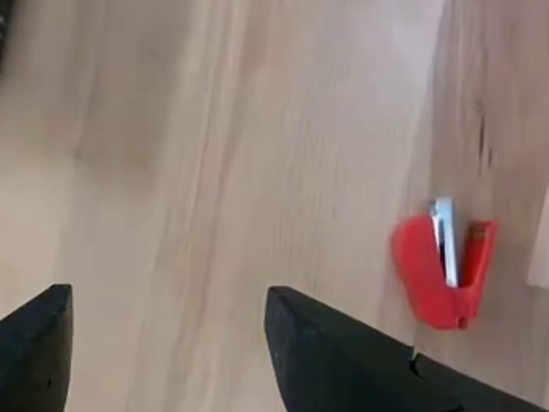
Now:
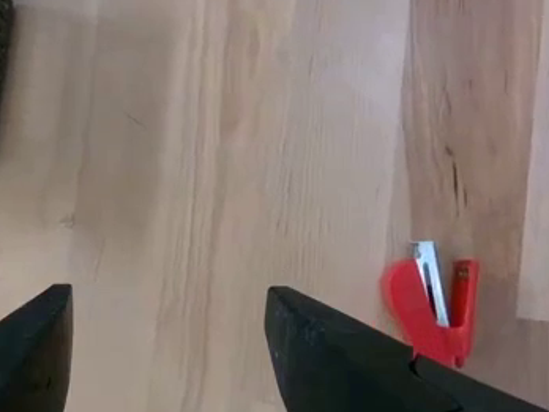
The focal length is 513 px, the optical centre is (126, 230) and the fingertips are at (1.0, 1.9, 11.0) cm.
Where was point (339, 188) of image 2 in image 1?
[360, 138]
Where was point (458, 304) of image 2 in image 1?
[469, 265]
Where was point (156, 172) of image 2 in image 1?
[170, 107]
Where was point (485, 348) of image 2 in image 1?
[491, 309]
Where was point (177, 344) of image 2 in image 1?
[176, 286]
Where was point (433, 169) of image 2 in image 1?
[459, 124]
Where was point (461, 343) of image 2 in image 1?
[468, 303]
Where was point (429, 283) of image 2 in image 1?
[443, 241]
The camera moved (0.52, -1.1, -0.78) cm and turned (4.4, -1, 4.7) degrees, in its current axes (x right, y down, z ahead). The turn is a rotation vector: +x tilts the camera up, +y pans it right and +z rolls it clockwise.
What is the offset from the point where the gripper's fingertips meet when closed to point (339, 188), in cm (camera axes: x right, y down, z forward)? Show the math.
Match in image 1: (360, 138)
Lens distortion: small
Corrected for the turn = (360, 138) rotated by (-4.4, 1, -4.7) degrees = (361, 159)
Parallax in y = 159 − 188 = -29 px
Pixels from centre = 159 − 230 = -71 px
Depth = (focal length × move down − pixels from centre × move ahead) ÷ parallax = (513 × (-1.1) − (-71) × (-0.78)) ÷ (-29) = (-564.3 − 55.38) ÷ (-29) = -619.68 ÷ (-29) = 21.4 cm
Right of the camera = (x − centre x) × depth ÷ focal length = (339 − 126) × 21.4 ÷ 513 = 8.9 cm
Down from the camera = (y − centre y) × depth ÷ focal length = (188 − 230) × 21.4 ÷ 513 = -1.8 cm
From the fingertips = (right, down, depth) − fingertips = (8.9, -1.8, 21.4) − (1.0, 1.9, 11.0) = (7.9, -3.7, 10.4) cm
If I closed now, would that point be between the fingertips? no
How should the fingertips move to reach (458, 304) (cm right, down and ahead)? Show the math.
Match in image 1: (469, 265)
Lens distortion: small
Corrected for the turn = (469, 265) rotated by (-4.4, 1, -4.7) degrees = (488, 276)
Parallax in x = 488 − 458 = 30 px
Pixels from centre = 488 − 126 = 362 px
Depth = (focal length × move right − pixels from centre × move ahead) ÷ parallax = (513 × 0.52 − 362 × (-0.78)) ÷ 30 = (266.76 − (-282.36)) ÷ 30 = 549.12 ÷ 30 = 18.3 cm
Right of the camera ≈ 12.0 cm
Down from the camera ≈ 2.7 cm
From the fingertips = (right, down, depth) − fingertips = (12.0, 2.7, 18.3) − (1.0, 1.9, 11.0) = (11.0, 0.8, 7.3) cm
If I closed now, would that point be between the fingertips? no
